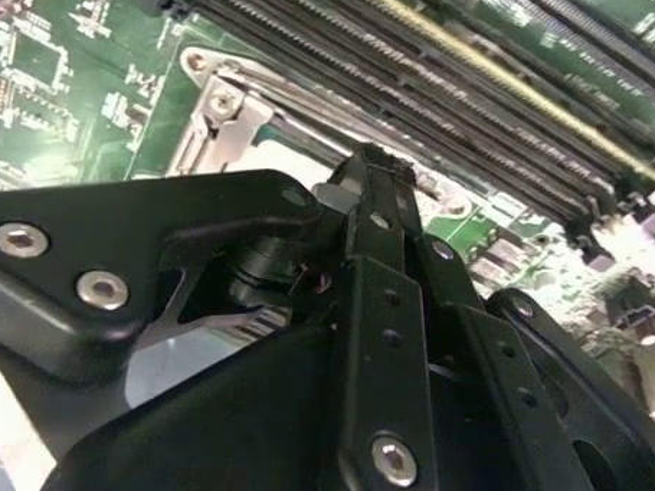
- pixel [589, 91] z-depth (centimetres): 15.5
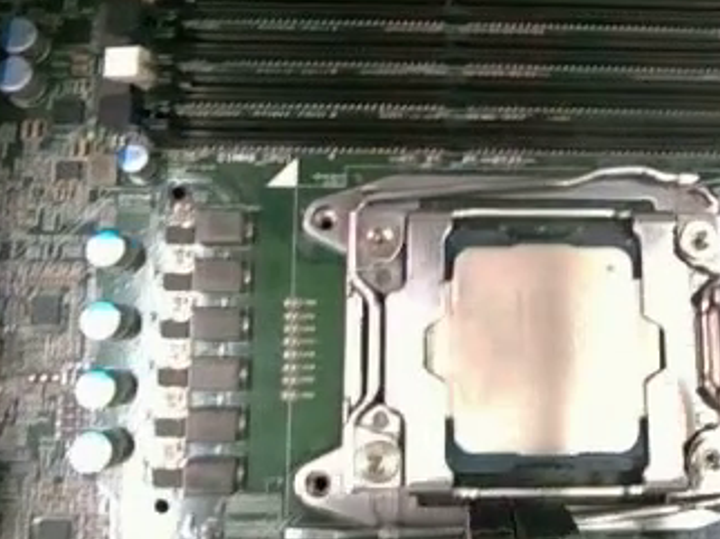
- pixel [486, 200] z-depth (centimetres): 19.2
